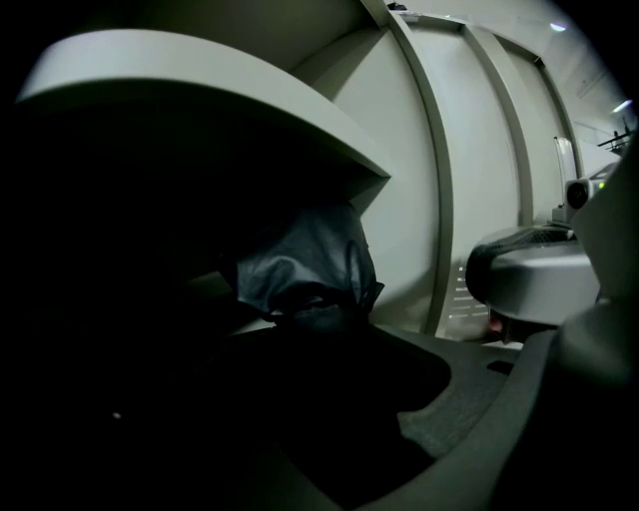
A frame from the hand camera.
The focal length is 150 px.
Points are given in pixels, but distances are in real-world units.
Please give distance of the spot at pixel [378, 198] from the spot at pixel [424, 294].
115 millimeters
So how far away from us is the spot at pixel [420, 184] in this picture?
121 millimeters
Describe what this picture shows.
A dark wide-angle indoor view shows a shiny black item beneath a pale curved surface, with light-coloured wall panels behind it and grey and black equipment on the right.
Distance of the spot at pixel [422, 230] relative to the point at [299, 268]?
126 millimeters
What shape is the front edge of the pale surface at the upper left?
Curved, like an arc
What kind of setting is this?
Indoors, beside pale panelled walls
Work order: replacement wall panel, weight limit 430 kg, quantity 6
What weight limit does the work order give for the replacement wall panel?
The work order gives a weight limit of 430 kg.
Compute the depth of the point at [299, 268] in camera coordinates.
79 millimeters
